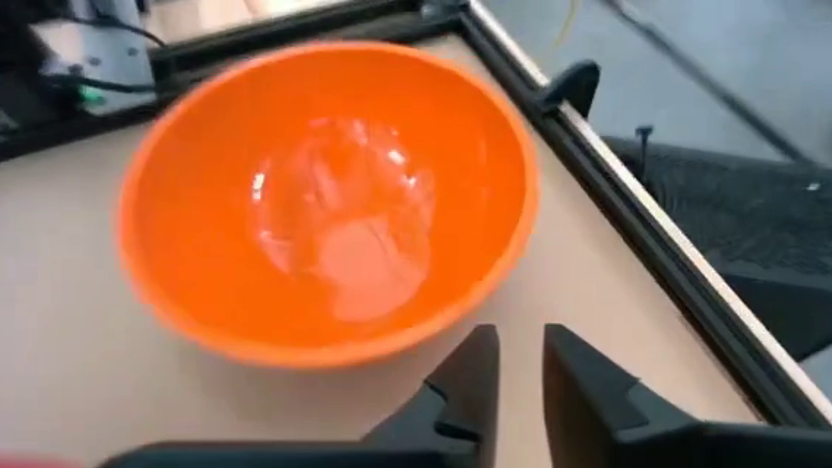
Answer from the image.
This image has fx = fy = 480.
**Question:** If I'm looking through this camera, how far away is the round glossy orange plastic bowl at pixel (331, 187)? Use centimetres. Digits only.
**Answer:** 35.3

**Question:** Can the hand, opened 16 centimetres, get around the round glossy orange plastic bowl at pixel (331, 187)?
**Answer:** nope

